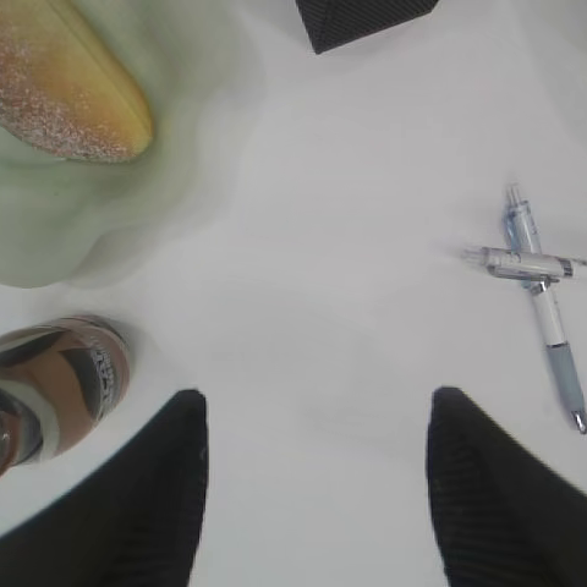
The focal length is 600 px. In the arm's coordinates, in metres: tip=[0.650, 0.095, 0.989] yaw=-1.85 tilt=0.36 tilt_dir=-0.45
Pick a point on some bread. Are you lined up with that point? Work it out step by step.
Bread: at (43, 72)
Going straight down, the gripper lands at: (288, 324)
Offset right in the image ~ -0.111 m
Offset up in the image ~ 0.117 m
Image right, in the arm's axes = (cos(yaw), sin(yaw)) = (cos(-1.85), sin(-1.85)) = (-0.276, -0.961)
Image up, in the arm's axes = (-sin(yaw), cos(yaw)) = (0.961, -0.276)
Move = offset right * image right + offset up * image up = -0.111 * (-0.276, -0.961) + 0.117 * (0.961, -0.276) = (0.143, 0.074) m
Target = tip + move = (0.650, 0.095) + (0.143, 0.074) = (0.793, 0.169) m
Distance to move = sqrt(0.143**2 + 0.074**2) = 0.161 m
Lined up (within 0.02 m)? 0.161 >= 0.02, so no
